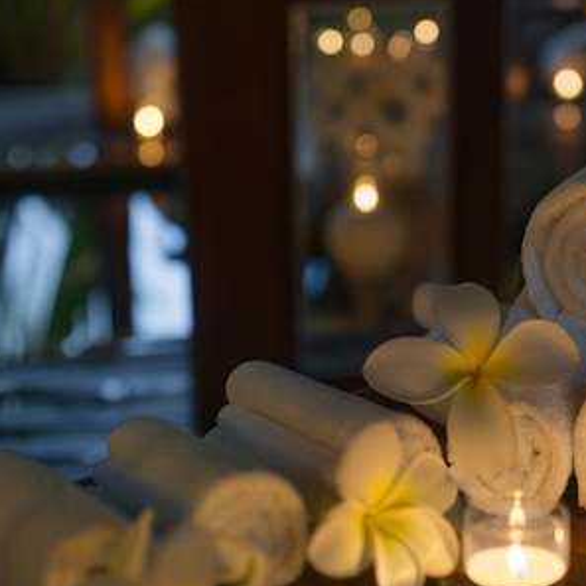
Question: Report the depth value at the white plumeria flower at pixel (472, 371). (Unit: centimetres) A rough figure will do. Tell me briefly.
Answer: Looks like 96 centimetres.

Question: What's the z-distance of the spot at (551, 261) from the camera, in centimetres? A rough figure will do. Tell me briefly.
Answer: It's 104 centimetres away.

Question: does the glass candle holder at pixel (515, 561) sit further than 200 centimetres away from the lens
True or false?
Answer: false

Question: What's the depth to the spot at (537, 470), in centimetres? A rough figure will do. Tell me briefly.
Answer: Looks like 100 centimetres.

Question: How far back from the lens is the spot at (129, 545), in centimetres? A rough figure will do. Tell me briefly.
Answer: Maybe 82 centimetres.

